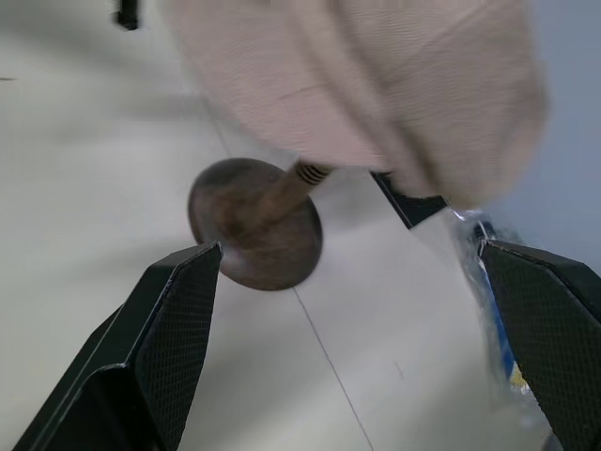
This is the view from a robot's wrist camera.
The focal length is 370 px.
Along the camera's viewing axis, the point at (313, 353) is 363 mm out.
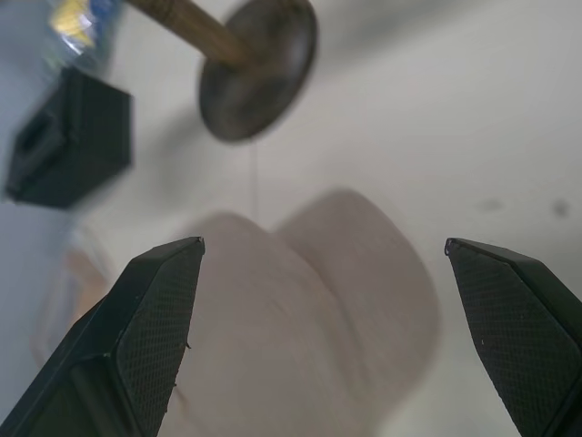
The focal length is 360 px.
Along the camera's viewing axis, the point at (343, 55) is 291 mm out.
